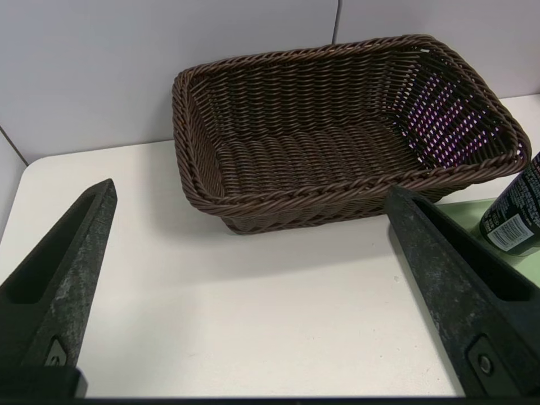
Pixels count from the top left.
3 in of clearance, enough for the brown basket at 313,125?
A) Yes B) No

B

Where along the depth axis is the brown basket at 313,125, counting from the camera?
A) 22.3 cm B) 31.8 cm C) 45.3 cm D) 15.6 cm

C

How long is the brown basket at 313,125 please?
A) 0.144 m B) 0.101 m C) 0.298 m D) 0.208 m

C

